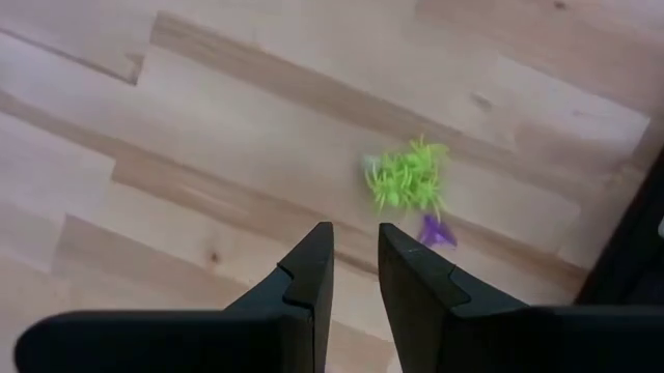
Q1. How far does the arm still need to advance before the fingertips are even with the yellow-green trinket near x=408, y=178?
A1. 0.078 m.

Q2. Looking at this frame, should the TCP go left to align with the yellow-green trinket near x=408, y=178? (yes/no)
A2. No.

